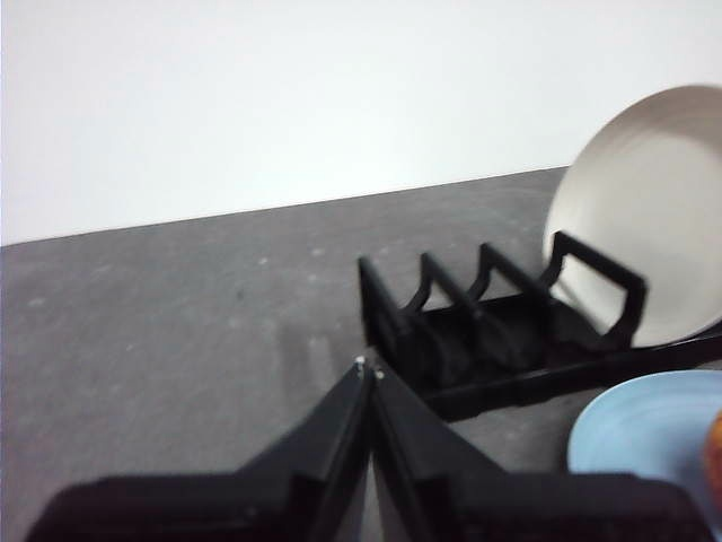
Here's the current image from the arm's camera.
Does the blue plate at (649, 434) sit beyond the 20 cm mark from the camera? Yes
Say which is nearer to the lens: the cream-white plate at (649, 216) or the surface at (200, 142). cream-white plate at (649, 216)
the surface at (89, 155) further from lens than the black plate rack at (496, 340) Yes
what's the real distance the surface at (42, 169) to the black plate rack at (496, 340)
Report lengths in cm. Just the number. 64.3
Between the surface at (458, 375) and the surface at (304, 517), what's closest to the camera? surface at (304, 517)
